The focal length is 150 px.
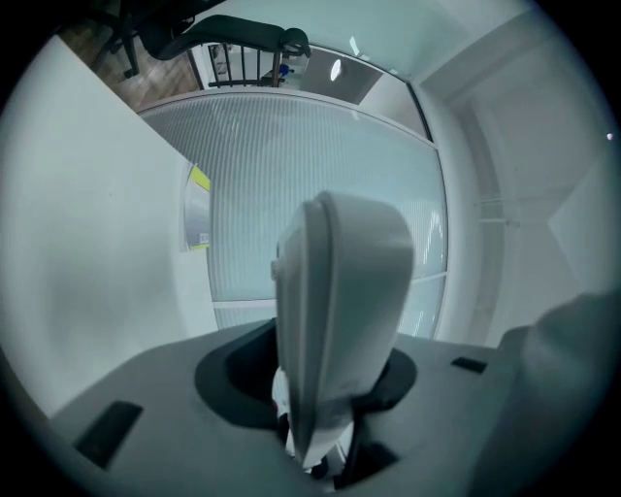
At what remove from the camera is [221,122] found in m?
0.28
